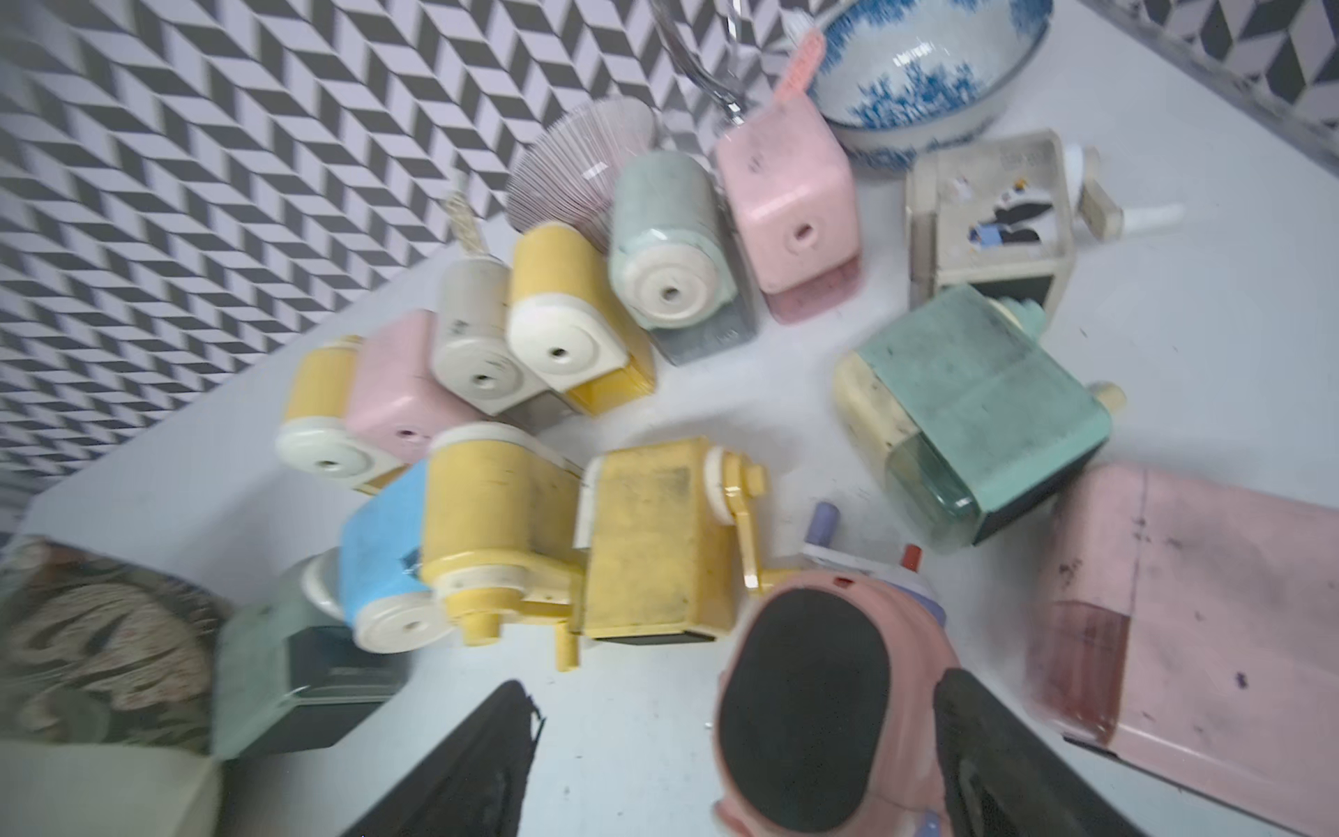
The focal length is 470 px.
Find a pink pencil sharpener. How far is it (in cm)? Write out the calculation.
Location: (783, 161)
Edge pixels: (737, 227), (853, 189)
Apparent size = √((853 − 737)² + (227 − 189)²) = 122 px
Physical size ≈ 5.3 cm
Distance from the camera = focal length × physical size ÷ apparent size = 470 × 5.3 ÷ 122 = 20.4 cm
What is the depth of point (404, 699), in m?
0.257
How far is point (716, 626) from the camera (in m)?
0.194
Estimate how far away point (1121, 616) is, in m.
0.135
